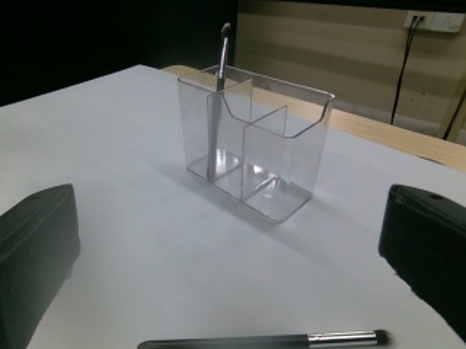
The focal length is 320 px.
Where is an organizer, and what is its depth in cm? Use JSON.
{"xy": [254, 124], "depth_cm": 24.5}
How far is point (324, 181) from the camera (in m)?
0.320
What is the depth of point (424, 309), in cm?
20.5
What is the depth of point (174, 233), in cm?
27.1
